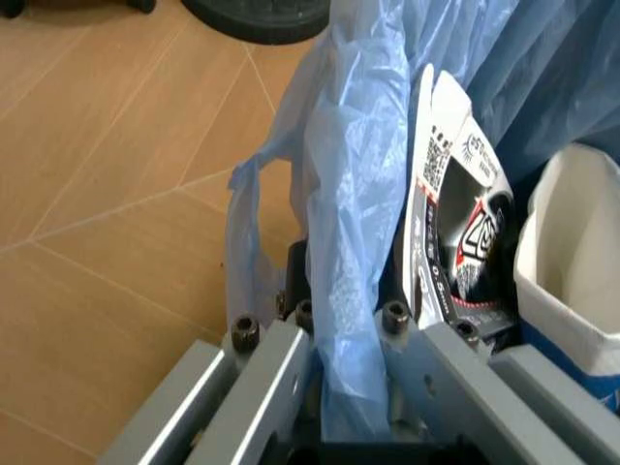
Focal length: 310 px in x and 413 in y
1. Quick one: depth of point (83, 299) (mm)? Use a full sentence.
The distance between the lens and point (83, 299) is 417mm.
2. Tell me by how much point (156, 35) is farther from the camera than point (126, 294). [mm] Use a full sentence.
Measured from the camera, point (156, 35) sits behind point (126, 294) by 200mm.
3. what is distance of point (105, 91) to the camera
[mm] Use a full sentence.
Along the camera's viewing axis, point (105, 91) is 552mm out.
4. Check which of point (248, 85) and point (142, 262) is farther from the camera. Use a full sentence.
Depth comparison of point (248, 85) and point (142, 262): the farther is point (248, 85).
